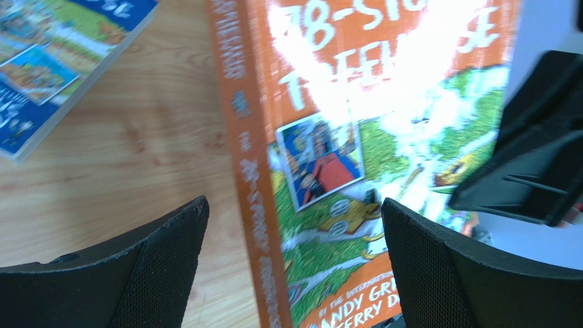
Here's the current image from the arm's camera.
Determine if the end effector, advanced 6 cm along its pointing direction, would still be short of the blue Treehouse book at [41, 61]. yes
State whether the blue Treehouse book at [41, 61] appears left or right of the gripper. left
